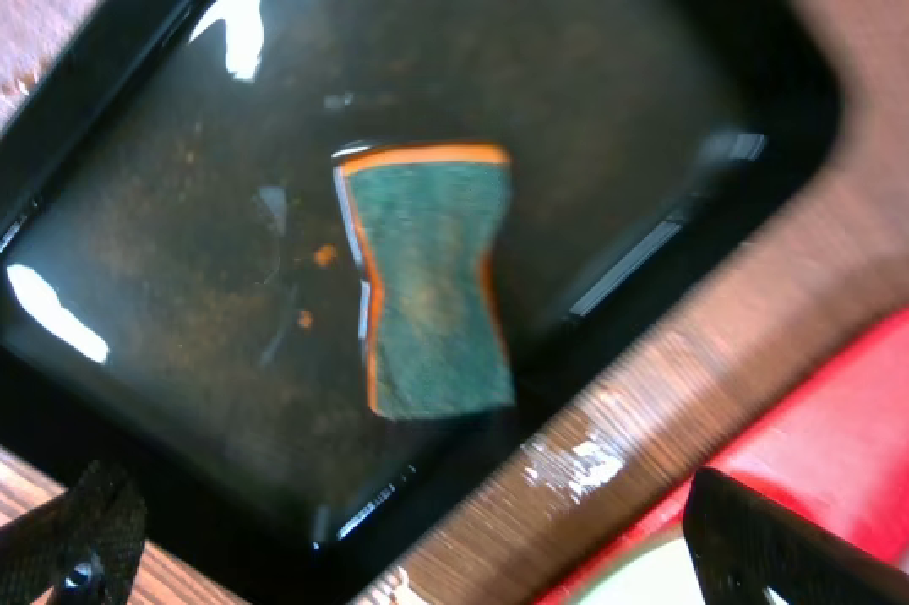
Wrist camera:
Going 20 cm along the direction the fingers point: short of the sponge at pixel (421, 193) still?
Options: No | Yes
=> No
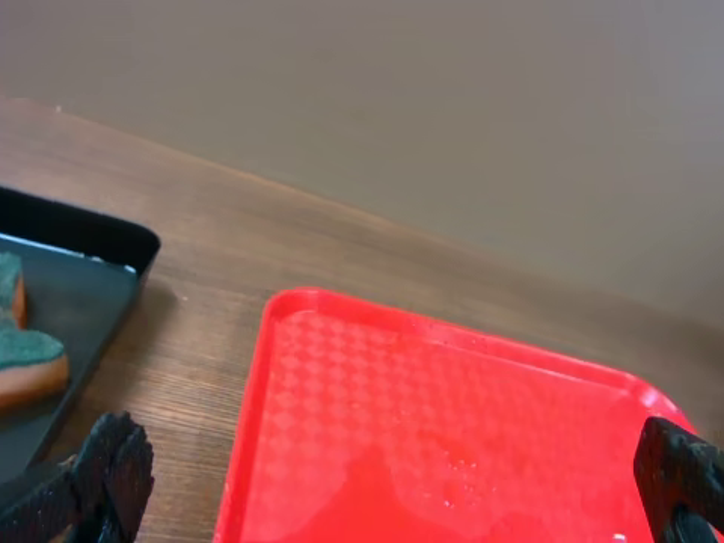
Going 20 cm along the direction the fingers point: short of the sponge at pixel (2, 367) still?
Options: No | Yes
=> No
